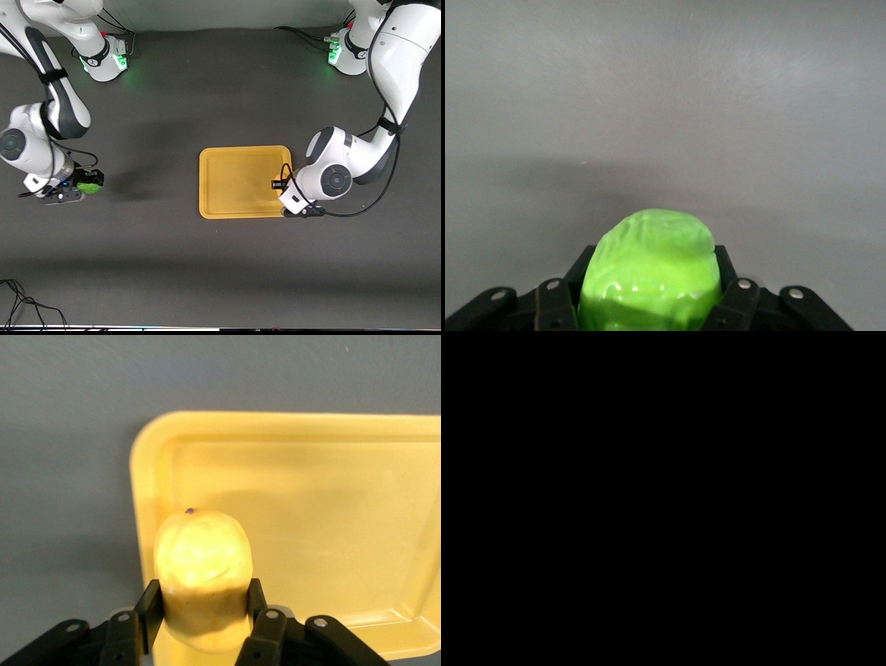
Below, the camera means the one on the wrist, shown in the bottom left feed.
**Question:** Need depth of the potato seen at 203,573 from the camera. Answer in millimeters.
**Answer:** 136 millimeters

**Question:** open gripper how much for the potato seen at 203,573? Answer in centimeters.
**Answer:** 4.9 centimeters

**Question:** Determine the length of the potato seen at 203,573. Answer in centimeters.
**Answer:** 7.9 centimeters

